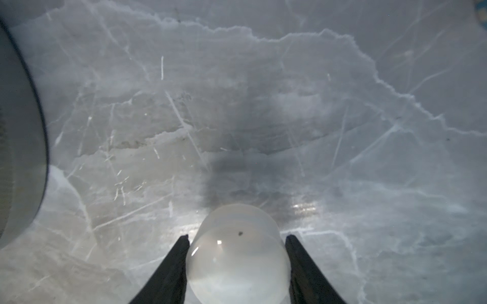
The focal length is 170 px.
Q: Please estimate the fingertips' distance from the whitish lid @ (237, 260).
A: 1.6 centimetres away.
